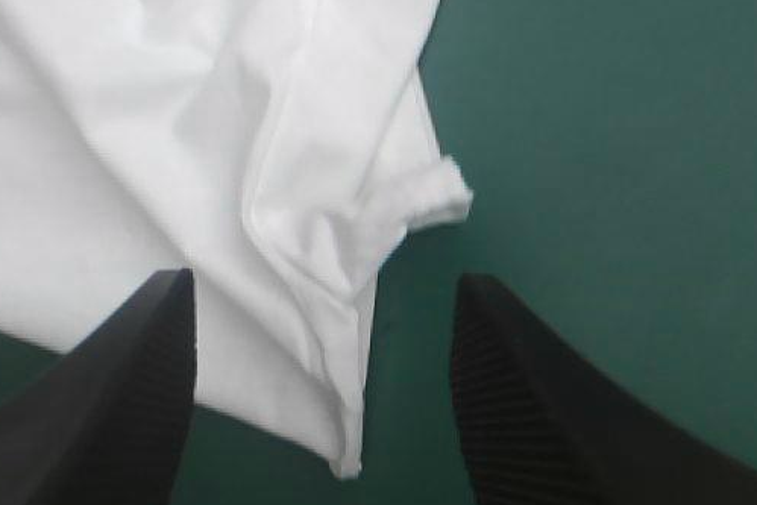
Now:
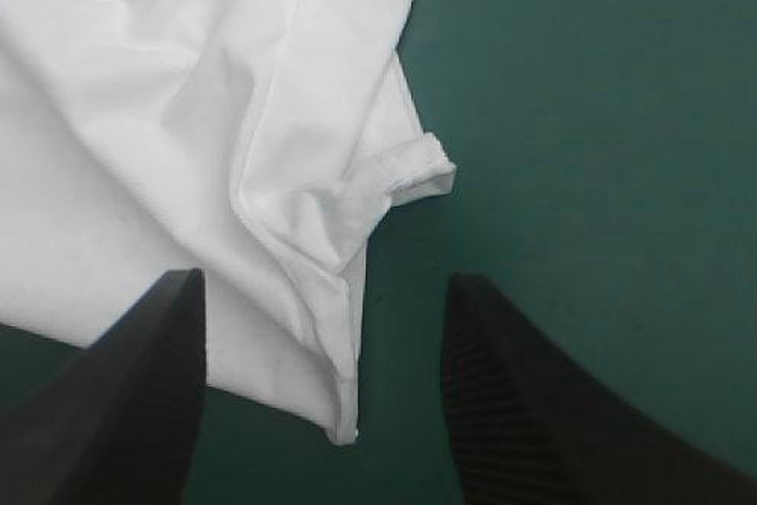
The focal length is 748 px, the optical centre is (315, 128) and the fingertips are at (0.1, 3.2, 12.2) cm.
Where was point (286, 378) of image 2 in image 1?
[291, 407]
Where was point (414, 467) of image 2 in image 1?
out of view
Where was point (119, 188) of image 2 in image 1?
[128, 199]
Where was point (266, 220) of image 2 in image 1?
[277, 242]
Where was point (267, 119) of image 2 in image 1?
[282, 133]
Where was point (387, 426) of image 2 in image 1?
[392, 462]
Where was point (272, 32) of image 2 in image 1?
[290, 41]
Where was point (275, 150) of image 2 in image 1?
[289, 168]
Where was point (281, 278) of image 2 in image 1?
[290, 303]
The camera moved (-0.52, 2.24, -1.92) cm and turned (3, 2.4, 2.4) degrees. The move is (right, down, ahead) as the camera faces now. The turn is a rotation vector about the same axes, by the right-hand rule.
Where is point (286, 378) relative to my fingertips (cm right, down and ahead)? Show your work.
In image 1: (291, 407)
Lens distortion: small
Corrected for the turn = (291, 407) rotated by (-3, -2.4, -2.4) degrees = (272, 455)
Shift in y = 455 - 378 = 77 px
Pixels from centre = 455 - 128 = 327 px
Depth = (focal length · move down - pixels from centre · move ahead) / shift = (748 · 2.24 - 327 · (-1.92)) / 77 = (1675.52 - (-627.84)) / 77 = 2303.36 / 77 = 29.9 cm
Right of the camera = (x - centre x) · depth / focal length = (286 - 315) · 29.9 / 748 = -1.2 cm
Down from the camera = (y - centre y) · depth / focal length = (378 - 128) · 29.9 / 748 = 10.0 cm
Offset = (right, down, depth) - fingertips = (-1.2, 10.0, 29.9) - (0.1, 3.2, 12.2) = (-1.3, 6.8, 17.7) cm
Between the fingers? no
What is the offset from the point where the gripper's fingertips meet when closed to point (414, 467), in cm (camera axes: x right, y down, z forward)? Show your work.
In image 1: out of view, so can't triangulate
Estimated depth ≈ 30.2 cm
Right of the camera = (x - centre x) · depth / focal length = (414 - 315) · 30.2 / 748 = 4.0 cm
Down from the camera = (y - centre y) · depth / focal length = (467 - 128) · 30.2 / 748 = 13.7 cm
Offset = (right, down, depth) - fingertips = (4.0, 13.7, 30.2) - (0.1, 3.2, 12.2) = (3.9, 10.5, 18.0) cm
Between the fingers? no
